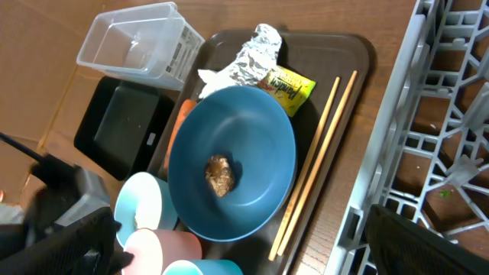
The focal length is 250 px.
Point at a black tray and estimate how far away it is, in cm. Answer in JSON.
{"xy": [325, 56], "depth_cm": 33.4}
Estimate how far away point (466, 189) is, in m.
0.217
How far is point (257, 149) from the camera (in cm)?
35.1
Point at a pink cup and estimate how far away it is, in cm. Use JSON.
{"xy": [158, 247], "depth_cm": 30.2}
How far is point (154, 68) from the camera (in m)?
0.405
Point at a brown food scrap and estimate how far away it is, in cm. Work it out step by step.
Pixel: (219, 176)
Edge pixels: (208, 182), (230, 167)
Size in the image = √((230 − 208)² + (182 − 167)²) = 27 px
True size ≈ 3.8 cm
Distance from the camera = focal length × true size / size in the image = 250 × 3.8 / 27 = 35.2 cm
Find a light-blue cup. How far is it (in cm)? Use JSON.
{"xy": [143, 197], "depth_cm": 42.9}
